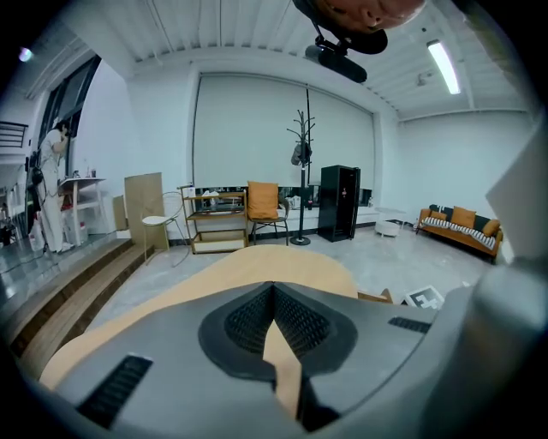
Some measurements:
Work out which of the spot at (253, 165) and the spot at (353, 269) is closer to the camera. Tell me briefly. The spot at (353, 269), I think.
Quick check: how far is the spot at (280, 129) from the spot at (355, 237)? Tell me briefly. The distance is about 2.03 m.
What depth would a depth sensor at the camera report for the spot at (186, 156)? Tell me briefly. Looks like 1.31 m.
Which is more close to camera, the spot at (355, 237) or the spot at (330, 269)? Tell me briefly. That's the spot at (330, 269).
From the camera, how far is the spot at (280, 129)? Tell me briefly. Maybe 1.69 m.
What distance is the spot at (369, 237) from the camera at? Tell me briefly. Approximately 1.81 m.
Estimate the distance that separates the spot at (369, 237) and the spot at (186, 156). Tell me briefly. approx 2.87 m
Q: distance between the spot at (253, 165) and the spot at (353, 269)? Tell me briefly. Around 1.74 m.
